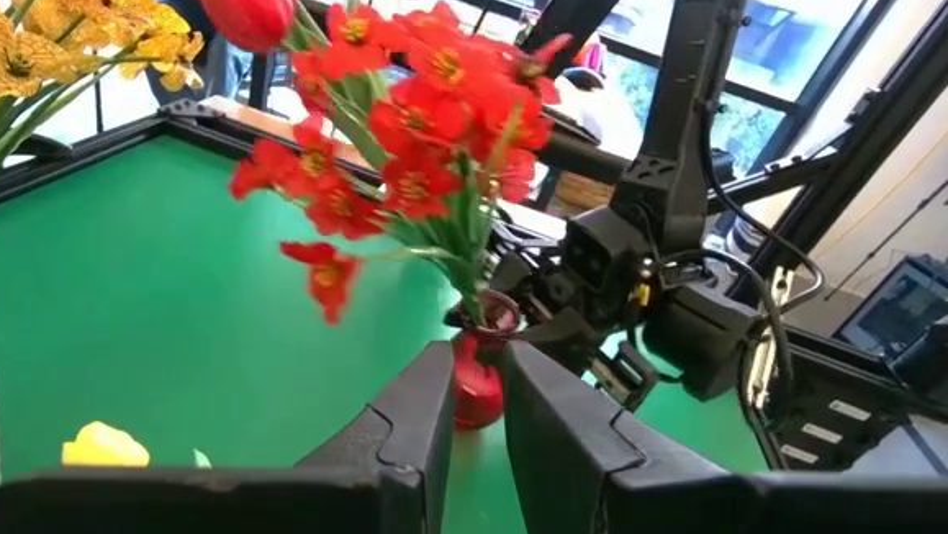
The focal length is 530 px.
The arm's lateral step to align the jaws with the yellow tulip seen at [102, 446] is 19 cm to the left.
The gripper's vertical error to the yellow tulip seen at [102, 446], expressed in its own frame, is 13 cm down.
